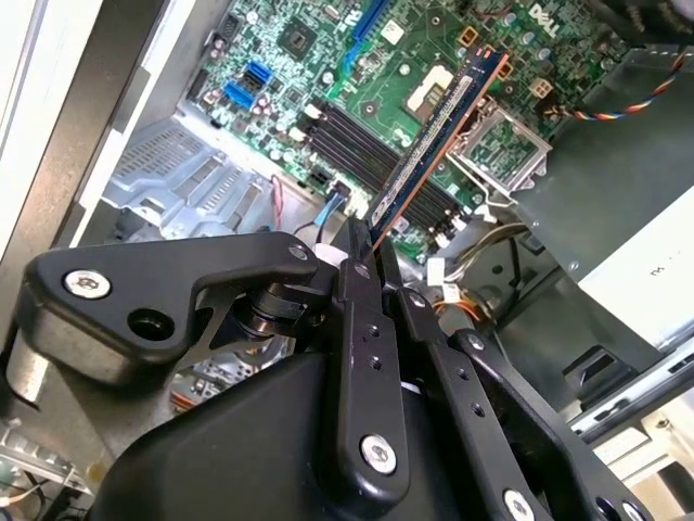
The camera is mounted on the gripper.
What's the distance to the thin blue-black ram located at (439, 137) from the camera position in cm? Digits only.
13.3
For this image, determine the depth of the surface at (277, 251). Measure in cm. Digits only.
10.5
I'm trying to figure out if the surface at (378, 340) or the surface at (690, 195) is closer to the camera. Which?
surface at (378, 340)
